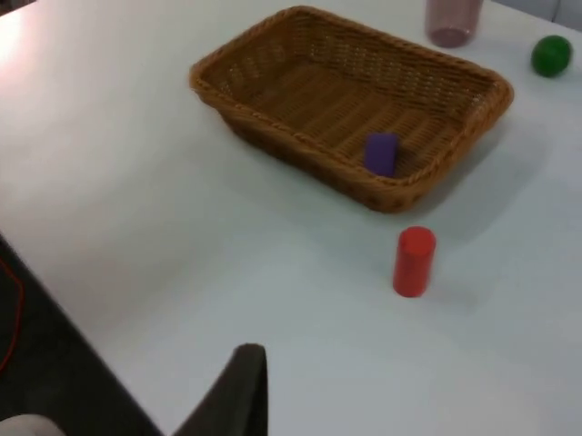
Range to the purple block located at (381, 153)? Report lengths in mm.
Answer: Looks like 532 mm.
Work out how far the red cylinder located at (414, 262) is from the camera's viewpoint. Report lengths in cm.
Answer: I'd say 42.4 cm.
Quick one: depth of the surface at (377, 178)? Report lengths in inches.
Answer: The camera is 18.5 in from the surface at (377, 178).
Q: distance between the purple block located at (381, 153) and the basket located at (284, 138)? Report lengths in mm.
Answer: Roughly 95 mm.
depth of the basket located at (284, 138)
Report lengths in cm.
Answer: Roughly 51.9 cm.
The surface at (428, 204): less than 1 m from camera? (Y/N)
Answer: Y
